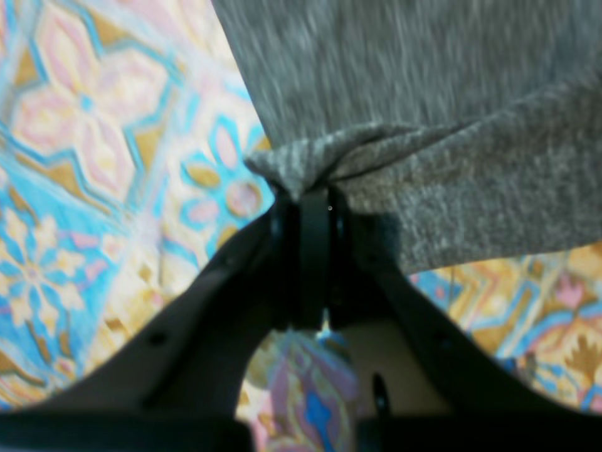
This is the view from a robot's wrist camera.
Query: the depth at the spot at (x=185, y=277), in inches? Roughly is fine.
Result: 7
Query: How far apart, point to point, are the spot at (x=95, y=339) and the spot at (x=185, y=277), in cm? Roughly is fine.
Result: 6
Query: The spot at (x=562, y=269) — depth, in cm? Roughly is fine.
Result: 14
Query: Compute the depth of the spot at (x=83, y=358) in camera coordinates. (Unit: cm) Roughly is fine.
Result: 18
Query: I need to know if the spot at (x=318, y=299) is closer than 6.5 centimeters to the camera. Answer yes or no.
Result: no
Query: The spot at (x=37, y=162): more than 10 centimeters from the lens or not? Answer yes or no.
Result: yes
